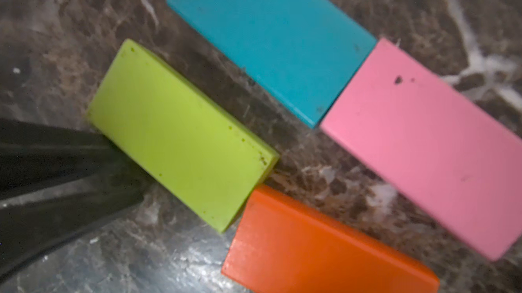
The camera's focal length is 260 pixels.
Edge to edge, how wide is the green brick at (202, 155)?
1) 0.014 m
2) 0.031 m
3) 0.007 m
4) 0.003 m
2)

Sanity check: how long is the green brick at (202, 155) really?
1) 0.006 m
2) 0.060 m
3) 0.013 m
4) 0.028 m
2)

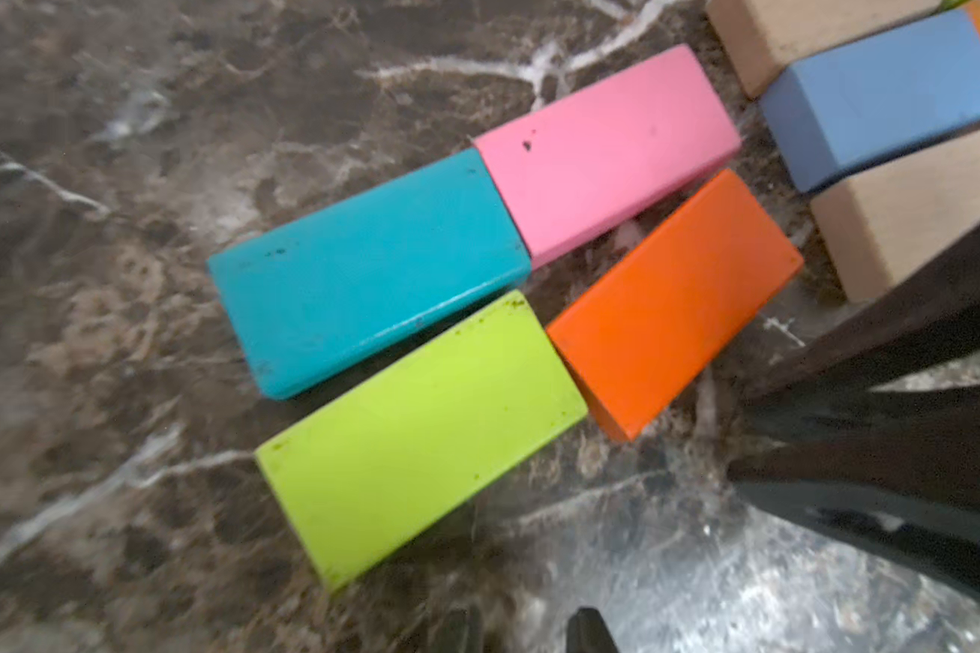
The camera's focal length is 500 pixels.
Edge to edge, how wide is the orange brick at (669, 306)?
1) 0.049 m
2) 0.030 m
2)

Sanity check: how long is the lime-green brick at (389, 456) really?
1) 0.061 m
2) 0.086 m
1)

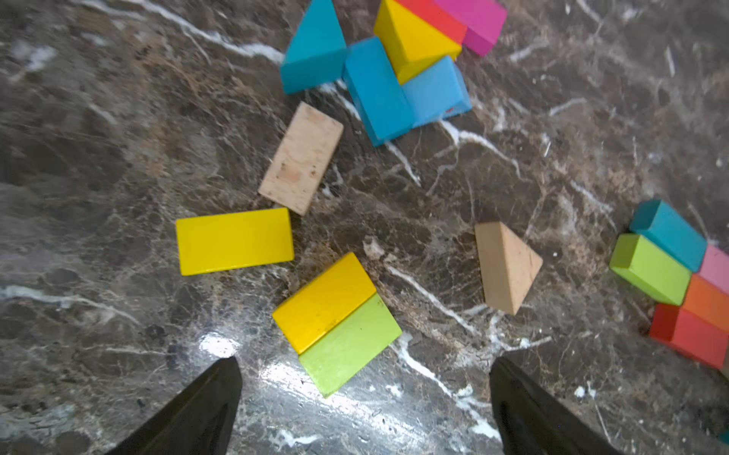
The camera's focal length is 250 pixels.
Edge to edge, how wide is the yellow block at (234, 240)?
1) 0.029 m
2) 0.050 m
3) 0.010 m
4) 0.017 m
1)

